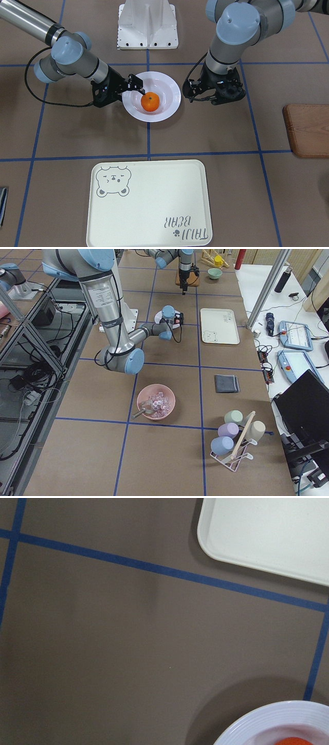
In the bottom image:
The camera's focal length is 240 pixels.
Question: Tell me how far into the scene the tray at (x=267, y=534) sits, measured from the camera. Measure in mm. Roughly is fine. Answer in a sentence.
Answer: I'd estimate 292mm.

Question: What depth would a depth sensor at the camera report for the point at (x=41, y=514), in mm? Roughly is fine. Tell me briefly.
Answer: Maybe 283mm.

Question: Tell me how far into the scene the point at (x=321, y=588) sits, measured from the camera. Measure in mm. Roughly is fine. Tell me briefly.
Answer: 300mm.

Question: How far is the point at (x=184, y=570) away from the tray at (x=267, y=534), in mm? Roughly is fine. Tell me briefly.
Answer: roughly 111mm

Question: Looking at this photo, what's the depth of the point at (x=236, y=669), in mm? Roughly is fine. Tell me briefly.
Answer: Close to 301mm.

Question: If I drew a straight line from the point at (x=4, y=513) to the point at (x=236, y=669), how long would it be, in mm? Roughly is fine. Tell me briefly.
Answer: Roughly 338mm in a straight line.

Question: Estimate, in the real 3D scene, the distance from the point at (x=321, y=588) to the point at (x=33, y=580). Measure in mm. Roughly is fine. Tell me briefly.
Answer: Roughly 354mm.

